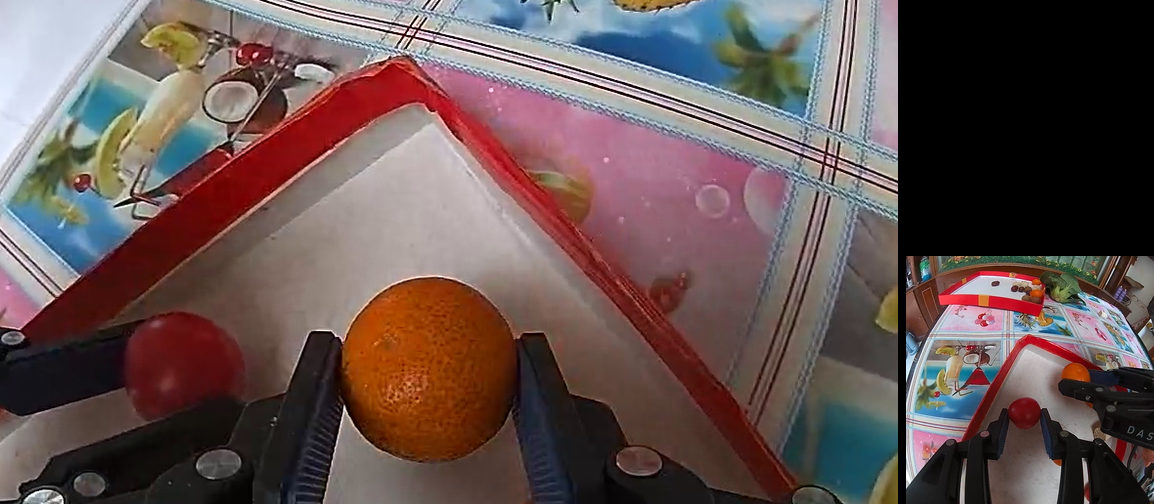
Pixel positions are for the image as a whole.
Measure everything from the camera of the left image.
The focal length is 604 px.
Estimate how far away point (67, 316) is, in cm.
16.1
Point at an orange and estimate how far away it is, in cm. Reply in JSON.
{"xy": [429, 369], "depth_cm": 10.1}
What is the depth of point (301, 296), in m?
0.169
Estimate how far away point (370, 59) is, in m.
0.208
